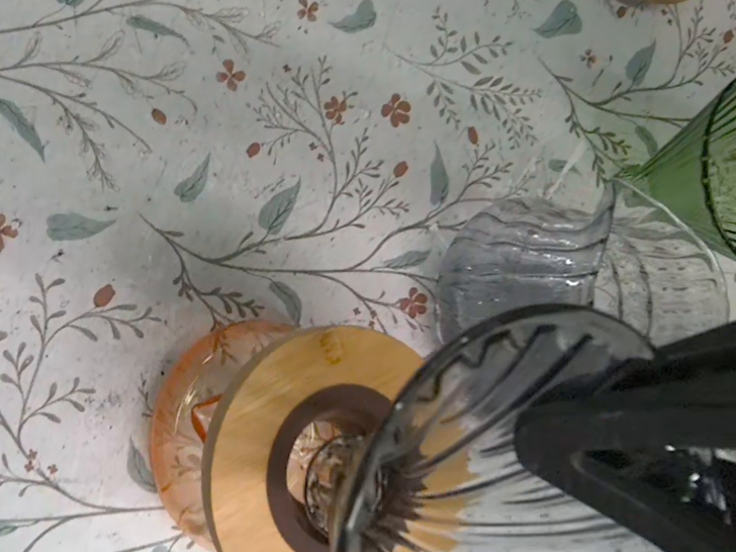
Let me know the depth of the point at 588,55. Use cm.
44.2cm
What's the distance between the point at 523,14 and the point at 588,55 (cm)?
4.9cm
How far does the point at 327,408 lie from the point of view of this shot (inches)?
9.5in
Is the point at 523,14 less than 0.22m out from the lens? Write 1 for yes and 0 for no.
0
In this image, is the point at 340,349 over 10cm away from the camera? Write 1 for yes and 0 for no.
1
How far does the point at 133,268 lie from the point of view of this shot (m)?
0.304m
